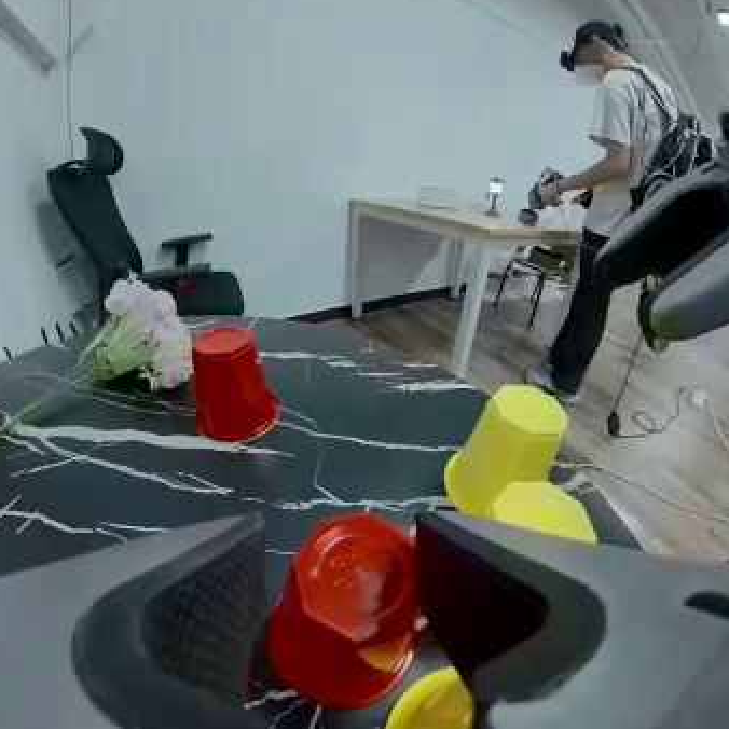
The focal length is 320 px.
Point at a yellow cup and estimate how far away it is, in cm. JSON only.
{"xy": [542, 507], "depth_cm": 11.9}
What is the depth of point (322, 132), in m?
1.488
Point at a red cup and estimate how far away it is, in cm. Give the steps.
Pixel: (236, 408)
Edge pixels: (232, 326), (239, 440)
Span in pixels = sqrt((239 - 232)**2 + (440 - 326)**2) = 114 px
True span ~ 9.2 cm
Distance = focal length * true span / span in pixels = 320 * 9.2 / 114 = 25.8 cm
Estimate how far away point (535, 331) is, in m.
2.078
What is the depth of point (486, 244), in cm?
108.3
